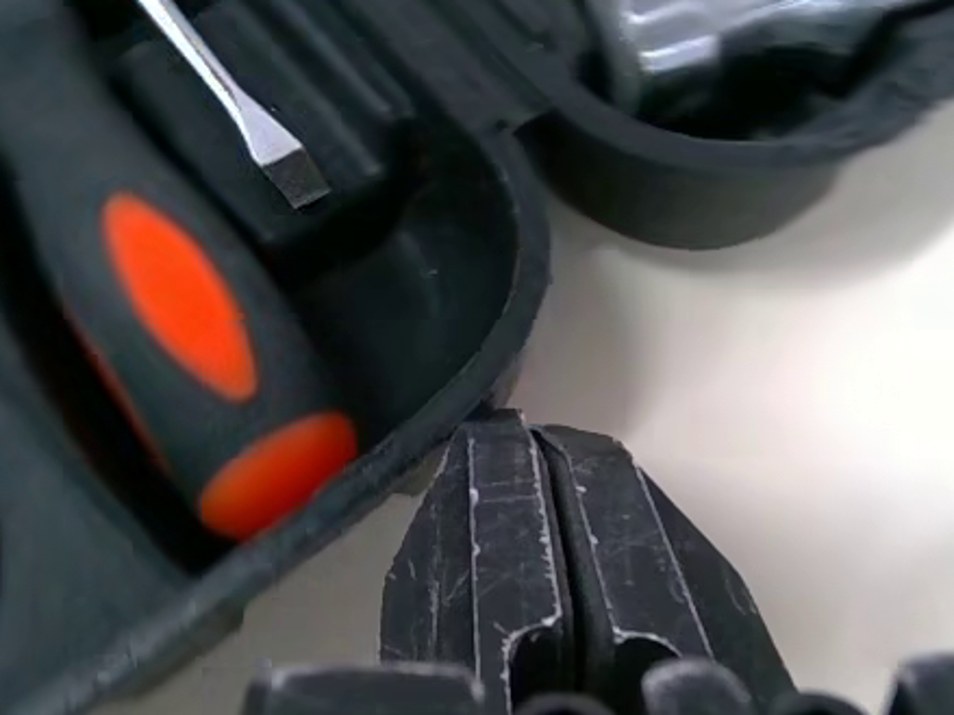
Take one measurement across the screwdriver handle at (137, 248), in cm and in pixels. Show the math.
True span ≈ 2.2 cm
Edges: (60, 301), (204, 204)
Apparent span = √((204 - 60)² + (301 - 204)²) = 174 px
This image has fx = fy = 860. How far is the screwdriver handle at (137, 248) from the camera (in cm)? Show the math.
Depth = focal length × true span / apparent span = 860 × 2.2 / 174 = 10.9 cm
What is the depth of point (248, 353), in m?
0.107
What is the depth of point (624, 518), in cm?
7.5
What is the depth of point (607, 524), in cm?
7.4
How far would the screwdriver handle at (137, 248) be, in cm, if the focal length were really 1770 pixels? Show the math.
Depth = focal length × true span / apparent span = 1770 × 2.2 / 174 = 22.4 cm
